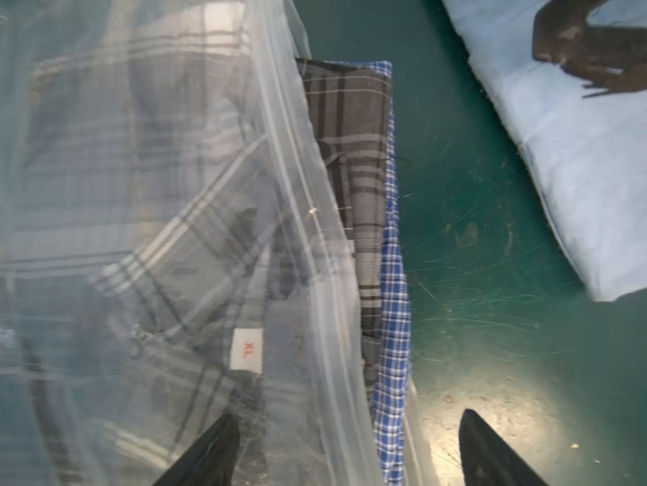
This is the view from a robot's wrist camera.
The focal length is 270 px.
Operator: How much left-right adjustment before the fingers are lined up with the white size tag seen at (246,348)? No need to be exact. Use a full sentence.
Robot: The TCP must translate sideways to align with the white size tag seen at (246,348), by 0.05 meters to the left.
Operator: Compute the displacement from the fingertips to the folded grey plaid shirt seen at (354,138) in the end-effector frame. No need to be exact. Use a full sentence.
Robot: Expressed in the hand's own frame, the displacement to the folded grey plaid shirt seen at (354,138) is 0.00 meters to the right, 0.07 meters up and 0.09 meters forward.
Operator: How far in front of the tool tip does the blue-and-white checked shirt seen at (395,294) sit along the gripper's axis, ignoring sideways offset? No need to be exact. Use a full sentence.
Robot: The approach depth from the fingertips to the blue-and-white checked shirt seen at (395,294) is about 0.06 meters.
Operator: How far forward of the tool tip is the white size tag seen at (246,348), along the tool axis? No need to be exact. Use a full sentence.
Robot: The white size tag seen at (246,348) lies ahead of the gripper tips, along the gripper axis, by 0.04 meters.
